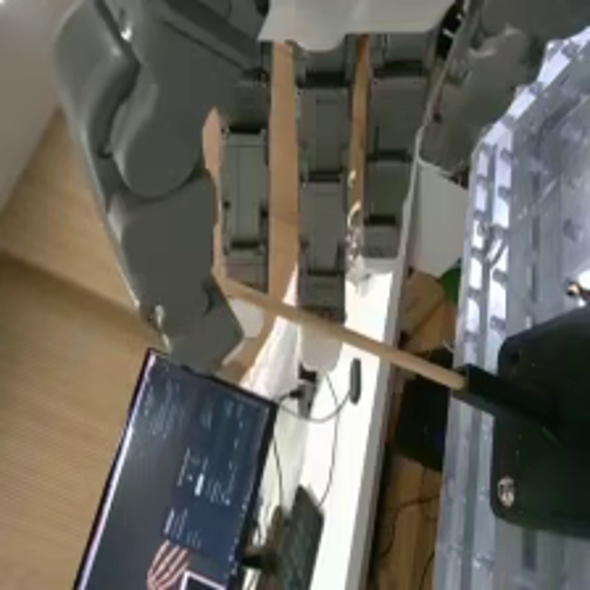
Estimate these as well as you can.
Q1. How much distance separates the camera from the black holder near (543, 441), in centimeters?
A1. 16.0 cm or so.

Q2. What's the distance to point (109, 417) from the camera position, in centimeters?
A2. 234.0 cm, roughly.

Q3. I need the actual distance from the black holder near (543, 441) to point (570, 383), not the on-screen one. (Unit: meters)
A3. Roughly 0.023 m.

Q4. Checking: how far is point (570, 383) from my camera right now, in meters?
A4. 0.155 m.

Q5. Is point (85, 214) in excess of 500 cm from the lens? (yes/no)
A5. No

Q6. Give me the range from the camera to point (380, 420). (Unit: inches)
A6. 21.0 in, roughly.

